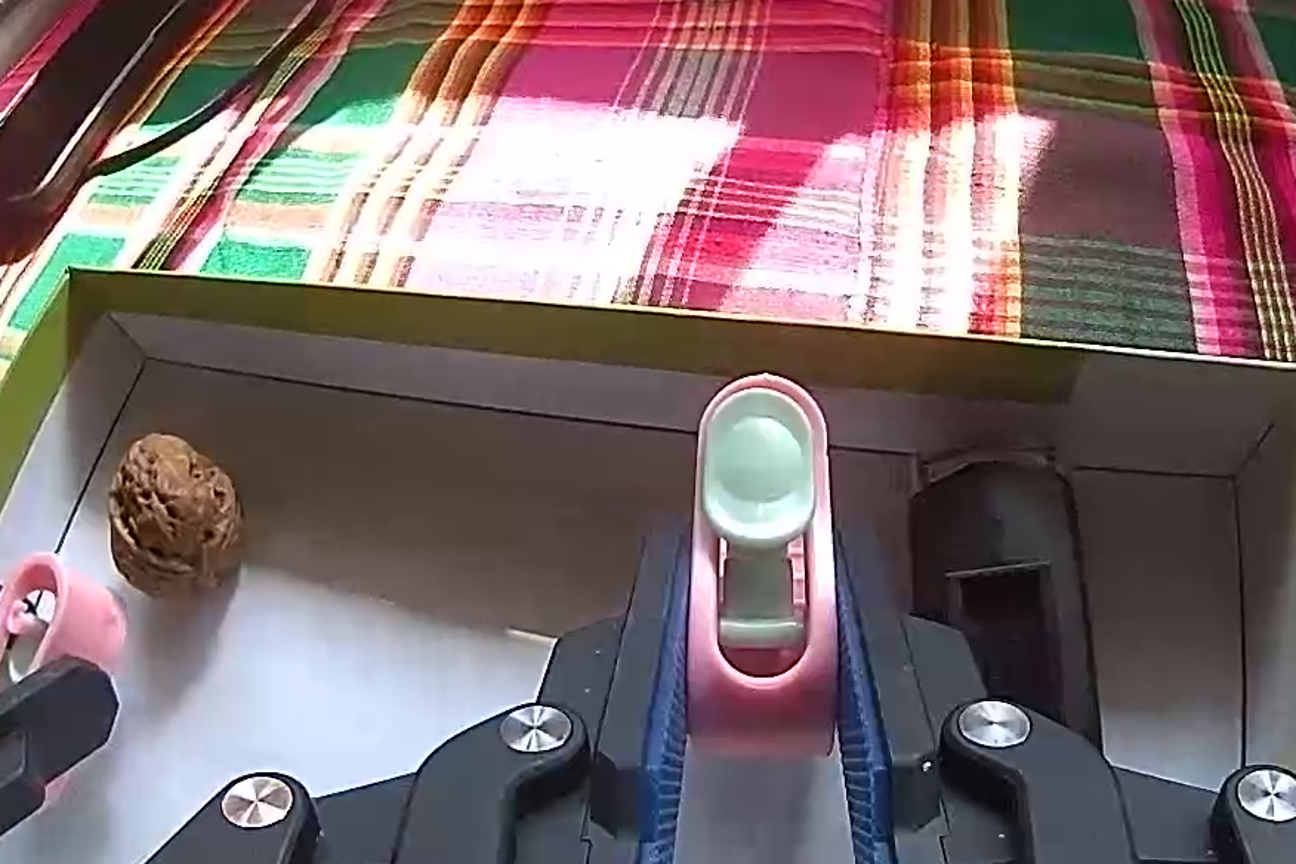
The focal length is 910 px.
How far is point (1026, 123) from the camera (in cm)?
20.2
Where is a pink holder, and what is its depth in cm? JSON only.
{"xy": [752, 697], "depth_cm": 10.3}
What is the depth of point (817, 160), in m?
0.203
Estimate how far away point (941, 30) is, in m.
0.229
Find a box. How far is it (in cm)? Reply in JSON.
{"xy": [456, 477], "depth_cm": 16.1}
